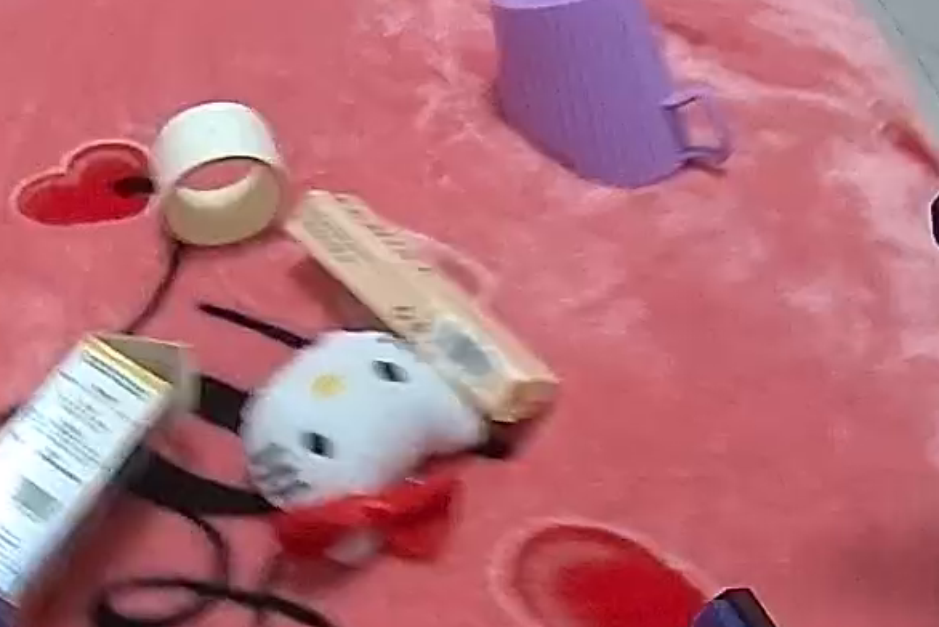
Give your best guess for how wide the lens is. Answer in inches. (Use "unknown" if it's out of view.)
unknown

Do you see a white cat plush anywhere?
Yes

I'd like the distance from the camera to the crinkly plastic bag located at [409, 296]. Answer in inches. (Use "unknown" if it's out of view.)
unknown

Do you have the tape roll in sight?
Yes

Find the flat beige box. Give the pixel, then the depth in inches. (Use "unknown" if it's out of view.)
[420, 308], 10.7 inches

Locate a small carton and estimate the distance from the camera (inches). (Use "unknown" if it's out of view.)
[58, 459], 8.6 inches

